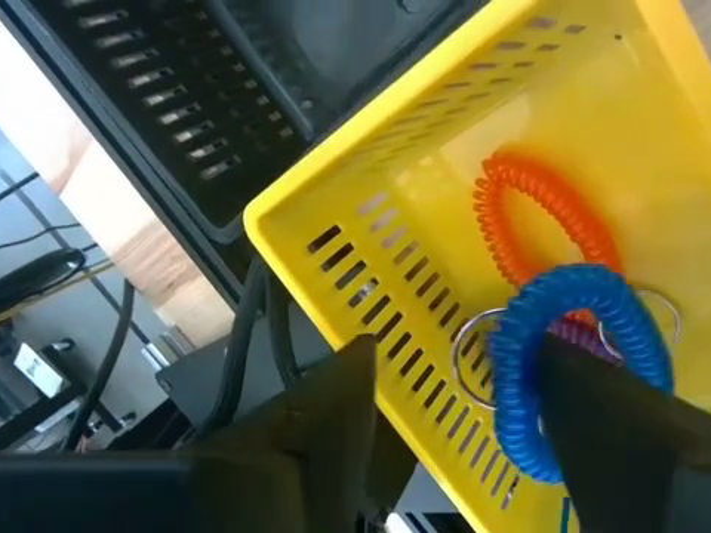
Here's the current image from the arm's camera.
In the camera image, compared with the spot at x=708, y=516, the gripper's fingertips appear higher.
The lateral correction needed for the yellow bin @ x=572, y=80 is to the right.
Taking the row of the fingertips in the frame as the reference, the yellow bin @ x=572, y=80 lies above it.
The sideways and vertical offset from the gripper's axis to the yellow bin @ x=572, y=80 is 0.03 m to the right and 0.06 m up.
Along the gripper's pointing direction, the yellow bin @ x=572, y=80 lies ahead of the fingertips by 0.05 m.
